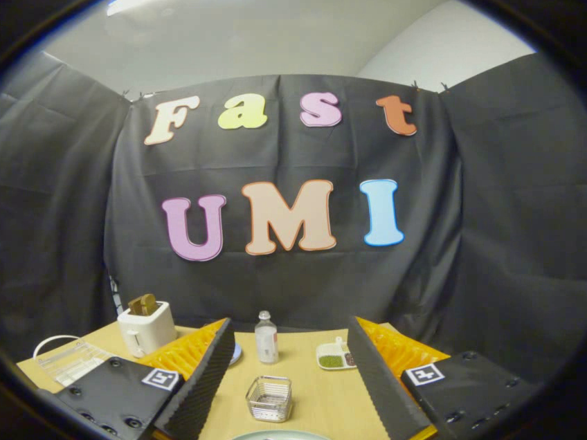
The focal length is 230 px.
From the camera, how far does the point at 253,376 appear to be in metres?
0.46

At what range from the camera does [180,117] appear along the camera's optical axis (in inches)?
37.98

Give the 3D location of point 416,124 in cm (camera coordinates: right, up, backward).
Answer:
(64.3, 58.6, -97.0)

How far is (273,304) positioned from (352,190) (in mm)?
621

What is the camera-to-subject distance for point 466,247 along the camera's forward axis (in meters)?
0.79

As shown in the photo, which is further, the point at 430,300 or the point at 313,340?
the point at 430,300

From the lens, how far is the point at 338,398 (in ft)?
1.13

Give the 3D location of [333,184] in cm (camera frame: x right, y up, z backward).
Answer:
(16.5, 16.8, -90.7)

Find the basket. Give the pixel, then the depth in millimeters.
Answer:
(270, 398), 331 millimeters

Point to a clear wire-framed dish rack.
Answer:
(67,356)

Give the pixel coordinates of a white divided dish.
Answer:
(333, 356)

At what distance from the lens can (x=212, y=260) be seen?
2.835 feet

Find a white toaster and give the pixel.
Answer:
(147, 326)

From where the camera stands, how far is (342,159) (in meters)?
0.93

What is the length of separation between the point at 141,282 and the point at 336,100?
1.38 metres

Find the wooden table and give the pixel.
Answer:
(323, 404)

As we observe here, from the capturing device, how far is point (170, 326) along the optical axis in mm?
588

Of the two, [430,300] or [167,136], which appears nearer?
[430,300]

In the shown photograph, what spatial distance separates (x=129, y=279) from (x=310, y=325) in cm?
87.6

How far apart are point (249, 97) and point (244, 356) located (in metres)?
1.28

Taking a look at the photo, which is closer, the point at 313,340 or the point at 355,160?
the point at 313,340

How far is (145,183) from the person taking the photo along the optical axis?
2.972ft

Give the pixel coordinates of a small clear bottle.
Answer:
(266, 337)
